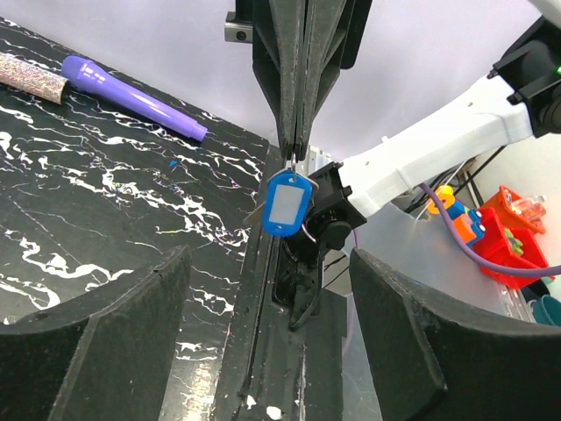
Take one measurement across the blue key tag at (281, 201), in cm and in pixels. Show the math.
Physical span ≈ 2.2 cm
Endpoints: (266, 198), (306, 208)
Span in the image = √((306 − 266)² + (208 − 198)²) = 41 px
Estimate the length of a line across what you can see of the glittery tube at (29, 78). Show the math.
Physical span ≈ 3.7 cm
Endpoints: (25, 90), (35, 65)
Span in the image = √((35 − 25)² + (90 − 65)²) = 27 px
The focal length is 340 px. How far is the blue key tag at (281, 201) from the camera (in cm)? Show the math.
Depth = focal length × physical span / span in the image = 340 × 2.2 / 41 = 18.2 cm
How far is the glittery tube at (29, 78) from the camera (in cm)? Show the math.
Depth = focal length × physical span / span in the image = 340 × 3.7 / 27 = 46.6 cm
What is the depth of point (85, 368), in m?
0.067
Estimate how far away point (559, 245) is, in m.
2.049
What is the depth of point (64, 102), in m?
0.513
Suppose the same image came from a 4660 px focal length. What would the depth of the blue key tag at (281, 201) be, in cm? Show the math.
Depth = focal length × physical span / span in the image = 4660 × 2.2 / 41 = 250.0 cm
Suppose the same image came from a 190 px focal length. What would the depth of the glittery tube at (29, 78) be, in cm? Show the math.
Depth = focal length × physical span / span in the image = 190 × 3.7 / 27 = 26.0 cm
